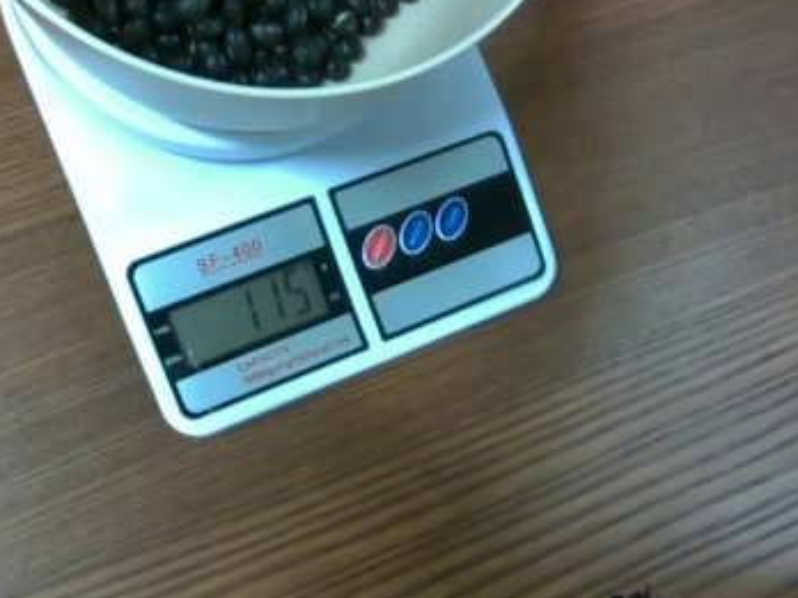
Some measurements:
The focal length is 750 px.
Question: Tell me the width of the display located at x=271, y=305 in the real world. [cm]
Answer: Close to 2.0 centimetres.

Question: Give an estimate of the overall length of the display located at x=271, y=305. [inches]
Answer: 2.0 inches or so.

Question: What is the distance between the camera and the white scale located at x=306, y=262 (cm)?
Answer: 25.3 centimetres.

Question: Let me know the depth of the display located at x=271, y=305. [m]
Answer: Its depth is about 0.252 metres.

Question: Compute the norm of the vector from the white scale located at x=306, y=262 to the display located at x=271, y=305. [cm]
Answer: Straight line: 1.9 centimetres.

